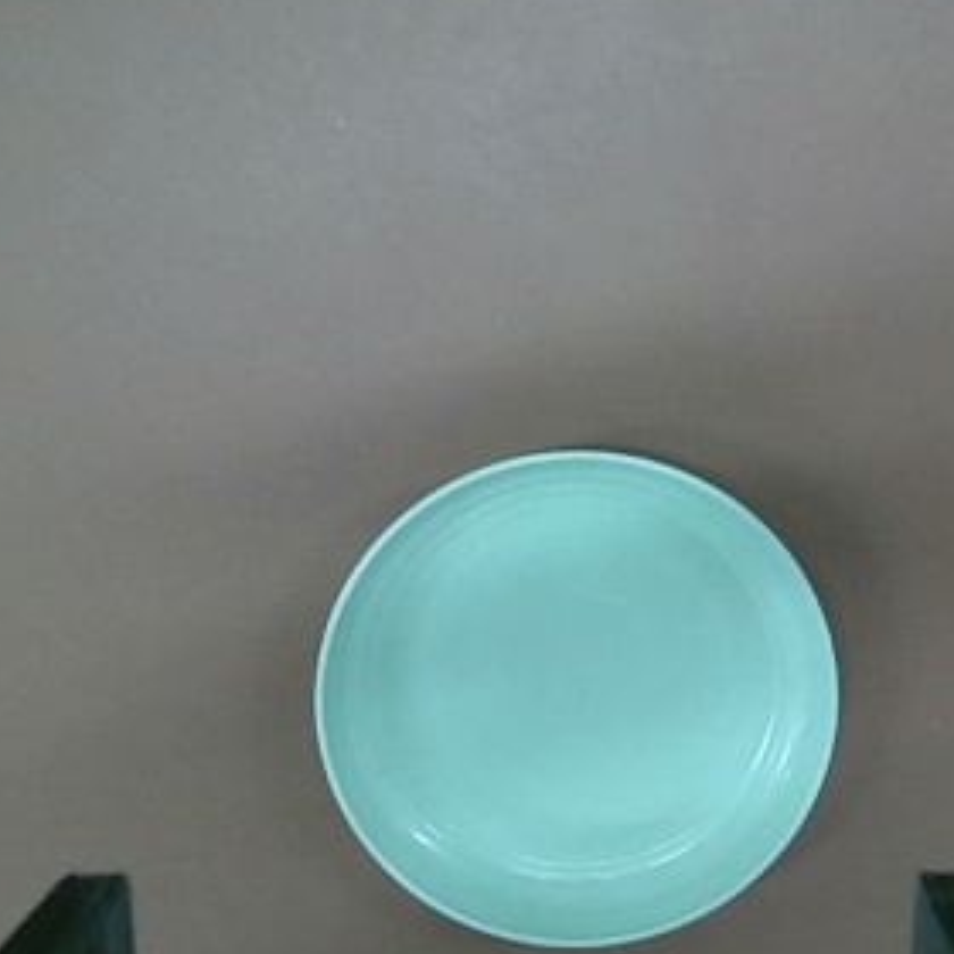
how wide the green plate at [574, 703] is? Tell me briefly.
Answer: Best guess: 0.197 m.
